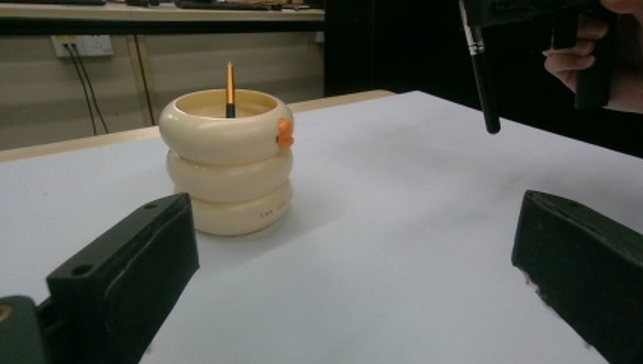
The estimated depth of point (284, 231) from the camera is twenty-eight centimetres.
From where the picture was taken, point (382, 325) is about twenty-one centimetres away.
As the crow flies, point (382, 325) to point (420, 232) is eleven centimetres.
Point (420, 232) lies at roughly twenty-nine centimetres from the camera.
